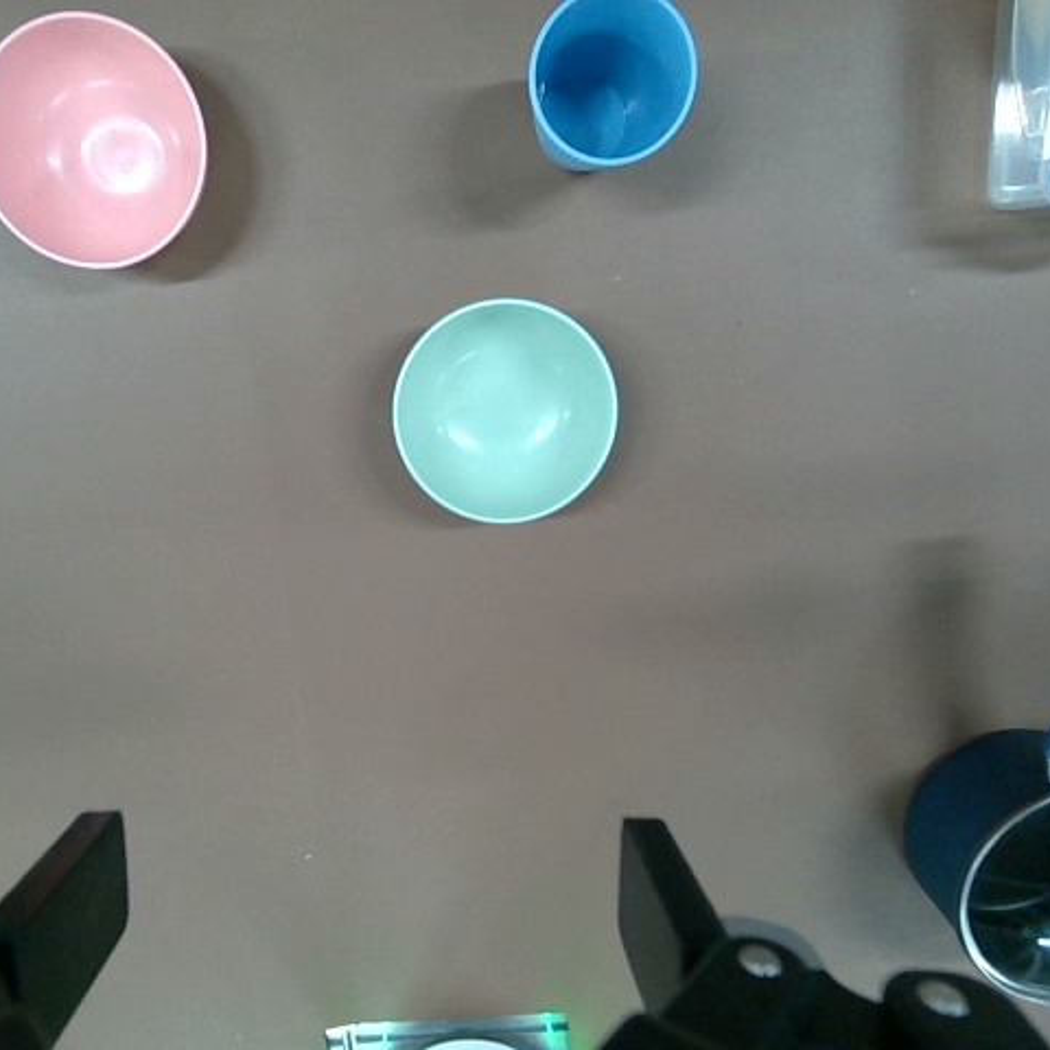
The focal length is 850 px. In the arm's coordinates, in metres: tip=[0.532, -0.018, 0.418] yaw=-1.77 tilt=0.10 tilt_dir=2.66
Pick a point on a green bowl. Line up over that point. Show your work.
Green bowl: pixel (506, 388)
Spot straight below the gripper: (430, 493)
Gap right in the image ~ 0.050 m
Gap up in the image ~ 0.064 m
Image right, in the arm's axes = (cos(yaw), sin(yaw)) = (cos(-1.77), sin(-1.77)) = (-0.198, -0.980)
Image up, in the arm's axes = (-sin(yaw), cos(yaw)) = (0.980, -0.198)
Move = gap right * image right + gap up * image up = 0.050 * (-0.198, -0.980) + 0.064 * (0.980, -0.198) = (0.053, -0.062) m
Goal = tip + move = (0.532, -0.018) + (0.053, -0.062) = (0.585, -0.080) m
Distance to move = sqrt(0.053**2 + (-0.062)**2) = 0.082 m
Lined up already (within 0.02 m)? 0.082 >= 0.02, so no
